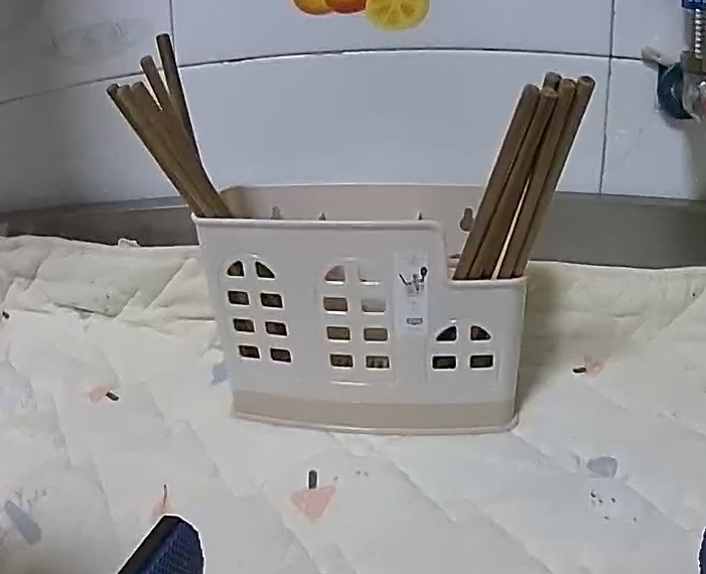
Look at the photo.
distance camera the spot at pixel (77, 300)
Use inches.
The spot at pixel (77, 300) sits about 19.9 in away.
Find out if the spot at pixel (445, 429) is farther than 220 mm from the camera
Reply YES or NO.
YES
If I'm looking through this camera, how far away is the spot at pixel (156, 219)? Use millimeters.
Approximately 485 mm.
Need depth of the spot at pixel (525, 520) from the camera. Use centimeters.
The camera is 30.7 cm from the spot at pixel (525, 520).
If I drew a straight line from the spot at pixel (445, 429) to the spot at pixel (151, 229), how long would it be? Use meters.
Straight line: 0.284 m.
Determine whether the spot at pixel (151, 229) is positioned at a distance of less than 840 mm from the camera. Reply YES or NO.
YES
